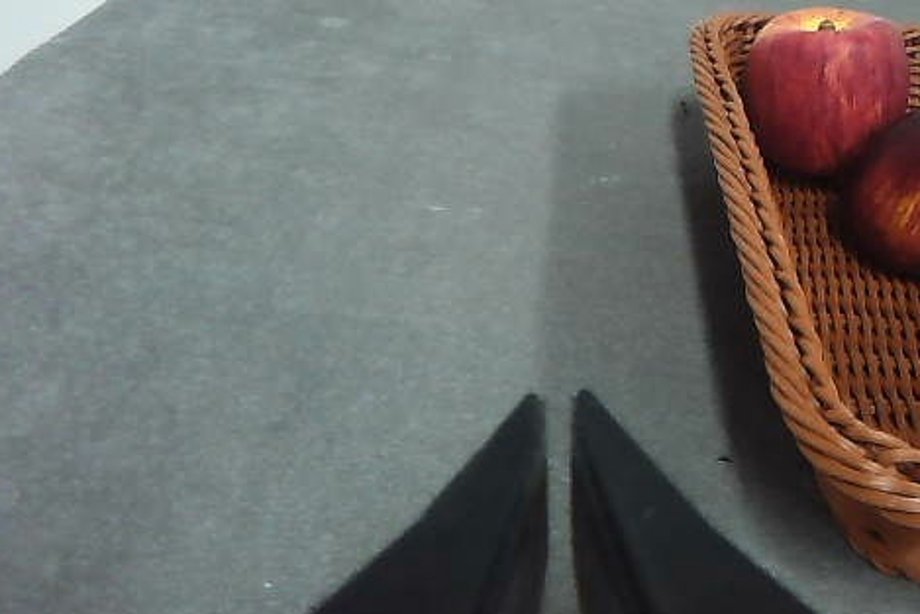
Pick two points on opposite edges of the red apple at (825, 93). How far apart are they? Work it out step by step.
Actual size ≈ 7.6 cm
Edge pixels: (825, 6), (825, 173)
Size in the image = 173 − 6 = 167 px
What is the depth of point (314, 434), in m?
0.27
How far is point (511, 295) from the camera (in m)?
0.33
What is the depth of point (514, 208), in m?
0.38
